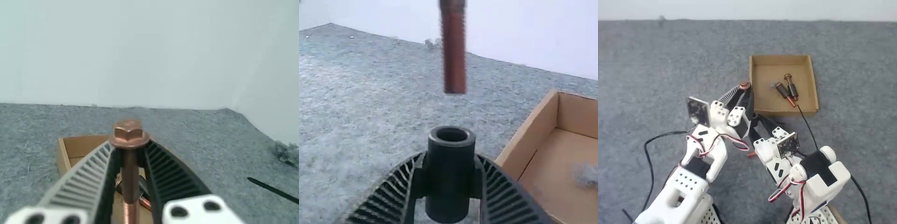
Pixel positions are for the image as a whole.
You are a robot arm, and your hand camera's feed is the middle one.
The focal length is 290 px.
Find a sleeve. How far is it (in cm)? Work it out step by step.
Pixel: (449, 174)
Edge pixels: (448, 223), (449, 126)
Apparent size = √((449 - 448)² + (223 - 126)²) = 97 px
Real size ≈ 4.0 cm
Distance = focal length × real size / apparent size = 290 × 4.0 / 97 = 12.0 cm
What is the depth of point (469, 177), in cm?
11.7
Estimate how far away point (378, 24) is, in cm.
57.4
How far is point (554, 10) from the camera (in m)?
0.40
